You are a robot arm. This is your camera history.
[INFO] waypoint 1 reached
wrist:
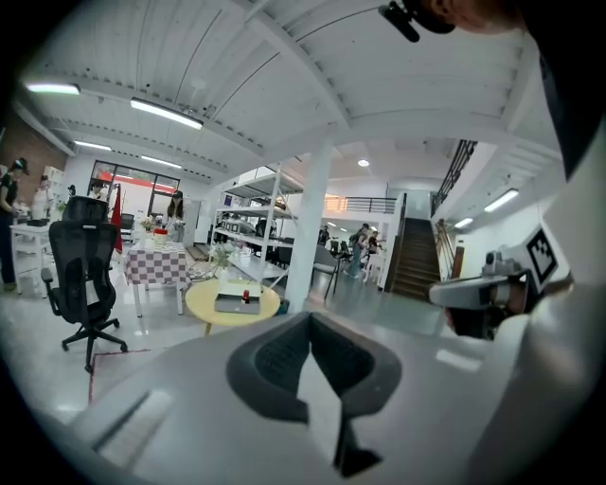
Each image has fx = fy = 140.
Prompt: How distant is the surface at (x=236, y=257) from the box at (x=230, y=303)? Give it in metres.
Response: About 1.87 m

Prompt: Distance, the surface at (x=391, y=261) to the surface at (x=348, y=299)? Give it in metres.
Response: About 1.38 m

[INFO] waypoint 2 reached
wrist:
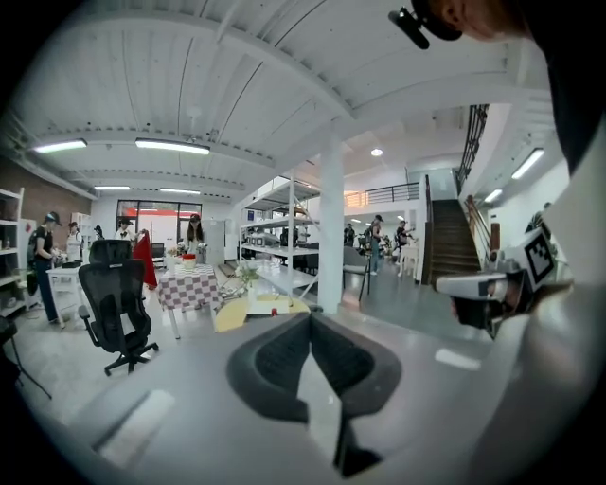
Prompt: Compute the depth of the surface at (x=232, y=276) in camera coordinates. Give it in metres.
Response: About 3.81 m

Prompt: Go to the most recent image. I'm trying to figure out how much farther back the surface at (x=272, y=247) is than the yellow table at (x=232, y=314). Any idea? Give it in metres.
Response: About 1.67 m

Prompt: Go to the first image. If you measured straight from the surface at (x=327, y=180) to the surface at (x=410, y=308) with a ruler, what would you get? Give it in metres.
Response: About 2.60 m

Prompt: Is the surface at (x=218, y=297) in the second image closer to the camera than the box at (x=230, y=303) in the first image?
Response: No

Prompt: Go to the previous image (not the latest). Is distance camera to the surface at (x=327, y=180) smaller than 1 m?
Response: No

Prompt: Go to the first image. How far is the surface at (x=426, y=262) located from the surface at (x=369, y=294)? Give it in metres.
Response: About 2.33 m

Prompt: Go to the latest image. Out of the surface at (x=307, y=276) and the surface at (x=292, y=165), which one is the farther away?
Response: The surface at (x=292, y=165)

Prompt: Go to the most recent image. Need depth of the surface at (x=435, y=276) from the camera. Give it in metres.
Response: About 2.38 m

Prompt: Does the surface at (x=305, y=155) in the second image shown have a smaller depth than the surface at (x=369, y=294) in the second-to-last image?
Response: Yes

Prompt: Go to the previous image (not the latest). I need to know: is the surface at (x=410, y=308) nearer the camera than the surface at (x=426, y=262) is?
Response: Yes

